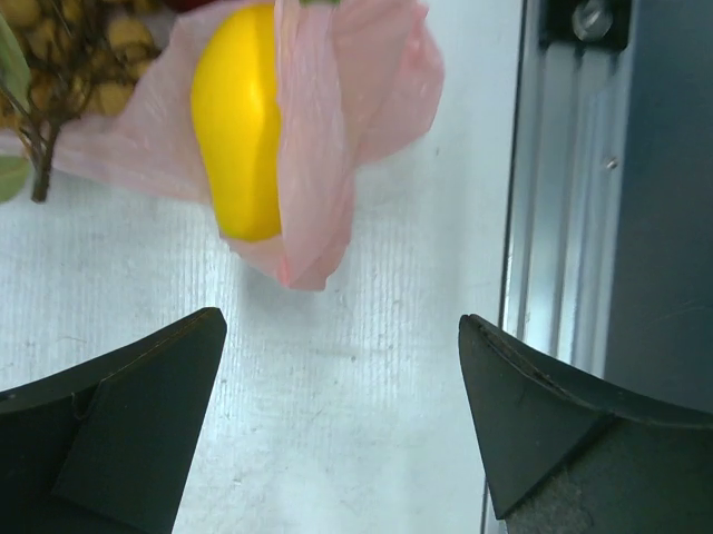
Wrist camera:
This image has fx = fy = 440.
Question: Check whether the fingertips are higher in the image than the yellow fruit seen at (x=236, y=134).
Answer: no

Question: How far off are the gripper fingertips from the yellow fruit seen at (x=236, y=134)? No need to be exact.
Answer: 11 centimeters

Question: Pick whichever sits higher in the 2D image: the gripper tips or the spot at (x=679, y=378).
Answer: the gripper tips

